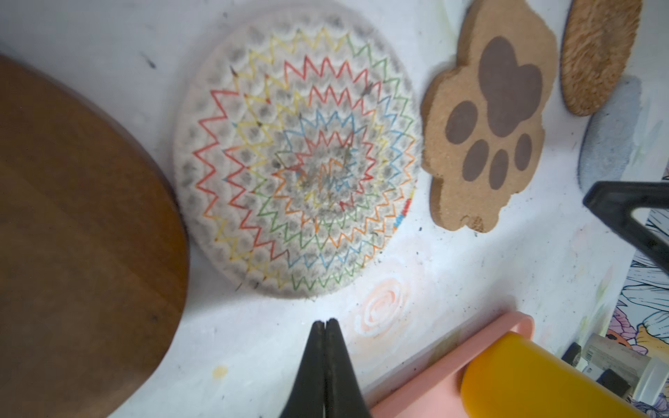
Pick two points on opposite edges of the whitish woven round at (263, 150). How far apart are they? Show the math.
True size ≈ 10.2 cm
Endpoints: (172, 153), (421, 147)
Size in pixels = √((421 - 172)² + (153 - 147)²) = 249 px
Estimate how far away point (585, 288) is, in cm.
32.5
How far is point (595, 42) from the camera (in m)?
0.169
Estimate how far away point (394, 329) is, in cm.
14.9
